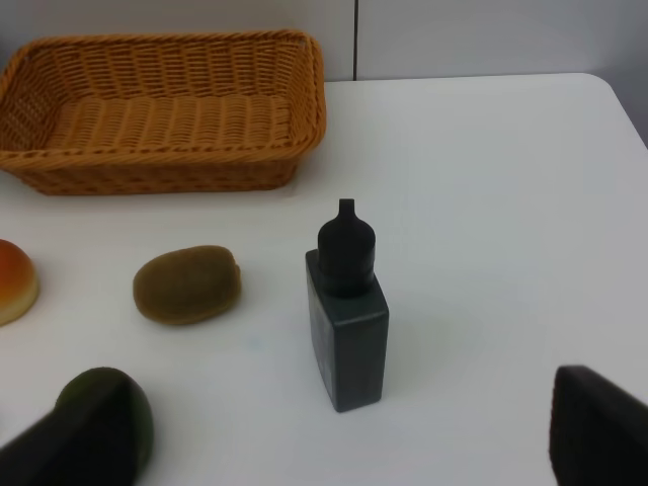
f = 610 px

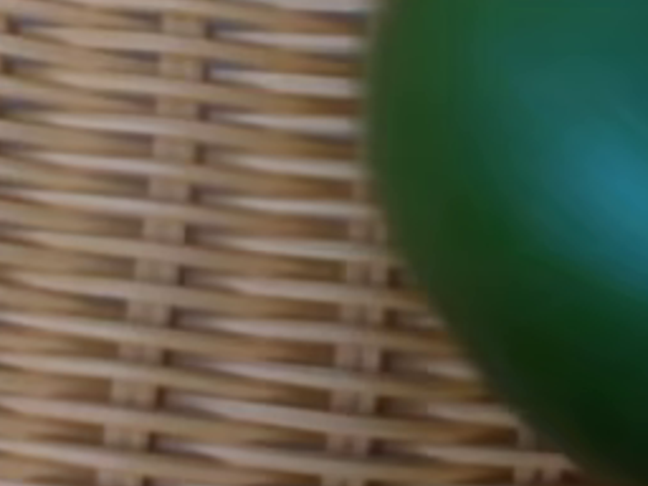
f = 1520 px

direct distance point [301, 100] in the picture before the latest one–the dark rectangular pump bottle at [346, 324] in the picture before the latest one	321 mm
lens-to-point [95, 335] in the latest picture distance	189 mm
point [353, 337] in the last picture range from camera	190 mm
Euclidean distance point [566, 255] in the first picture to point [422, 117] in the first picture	220 mm
